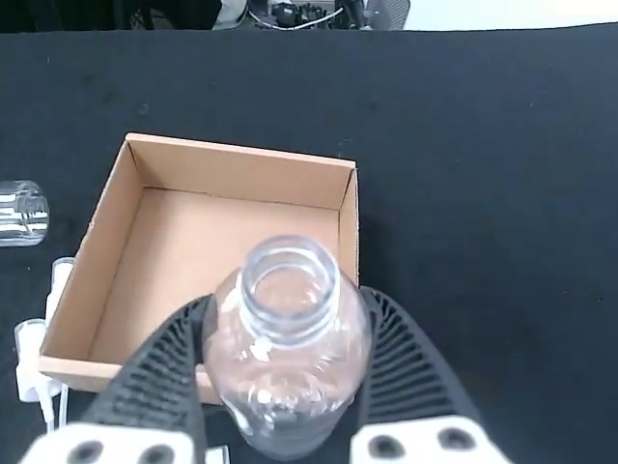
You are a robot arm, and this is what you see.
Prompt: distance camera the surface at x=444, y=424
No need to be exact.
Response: That's 8 cm.

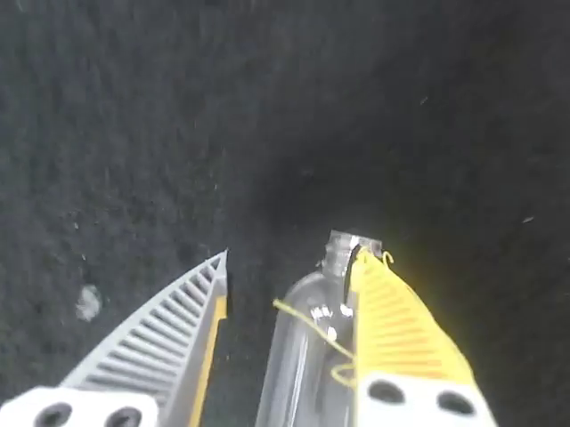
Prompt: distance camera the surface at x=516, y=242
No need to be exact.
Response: That's 15 cm.

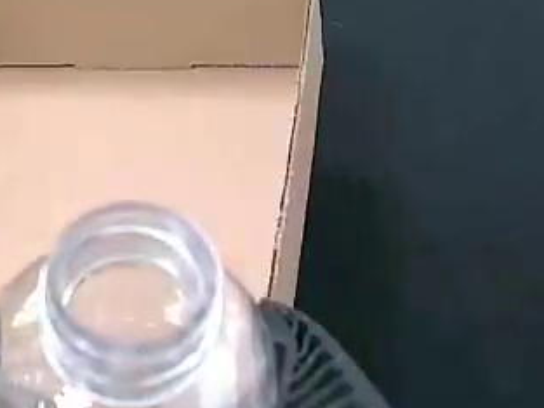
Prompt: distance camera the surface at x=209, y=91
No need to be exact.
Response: That's 32 cm.

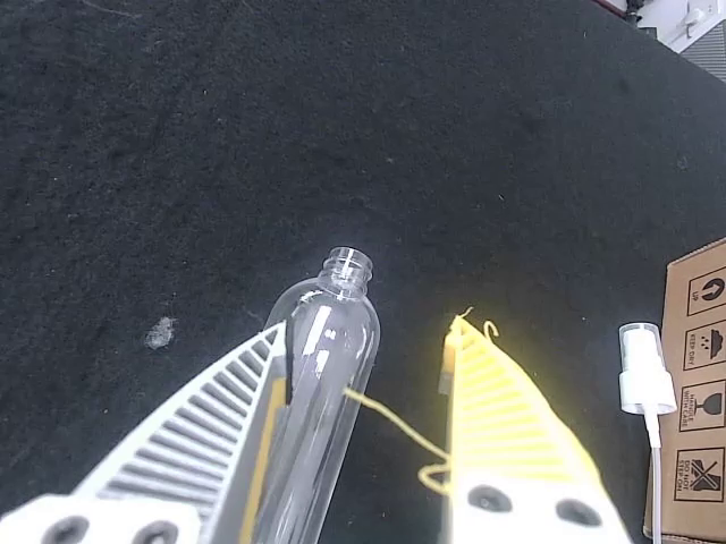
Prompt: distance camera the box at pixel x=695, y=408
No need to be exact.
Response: That's 24 cm.

